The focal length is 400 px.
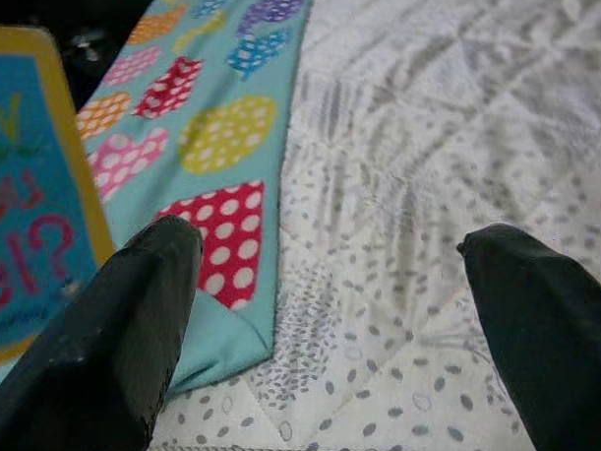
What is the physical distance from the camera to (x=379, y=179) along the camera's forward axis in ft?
1.18

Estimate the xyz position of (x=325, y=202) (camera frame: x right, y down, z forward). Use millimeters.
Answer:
(23, -21, 367)

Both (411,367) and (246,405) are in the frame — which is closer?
(411,367)

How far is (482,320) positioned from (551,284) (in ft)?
0.10

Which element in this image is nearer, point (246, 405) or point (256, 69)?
point (246, 405)

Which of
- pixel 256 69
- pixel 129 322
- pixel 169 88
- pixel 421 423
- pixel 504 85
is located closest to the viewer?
pixel 129 322

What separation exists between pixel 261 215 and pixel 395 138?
0.15 m

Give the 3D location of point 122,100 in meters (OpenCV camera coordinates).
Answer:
(-0.322, -0.225, 0.720)

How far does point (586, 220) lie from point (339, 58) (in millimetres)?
364

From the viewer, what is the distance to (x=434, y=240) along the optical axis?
0.30 metres

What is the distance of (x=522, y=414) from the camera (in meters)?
0.08

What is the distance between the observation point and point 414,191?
335mm

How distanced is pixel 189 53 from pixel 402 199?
0.57 metres

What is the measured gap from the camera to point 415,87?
423mm

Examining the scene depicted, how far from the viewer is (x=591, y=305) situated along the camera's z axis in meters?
0.06

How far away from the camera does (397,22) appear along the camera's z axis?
52.6 centimetres

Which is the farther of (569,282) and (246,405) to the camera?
(246,405)

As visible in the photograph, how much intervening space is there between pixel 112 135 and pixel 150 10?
59.5 centimetres

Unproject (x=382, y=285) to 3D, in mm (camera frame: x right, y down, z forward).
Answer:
(60, 43, 292)

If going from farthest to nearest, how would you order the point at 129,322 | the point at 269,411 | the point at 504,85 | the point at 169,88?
the point at 169,88, the point at 504,85, the point at 269,411, the point at 129,322

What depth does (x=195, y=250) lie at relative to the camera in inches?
3.85

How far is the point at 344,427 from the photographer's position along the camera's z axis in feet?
0.79

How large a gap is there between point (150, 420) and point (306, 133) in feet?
1.31
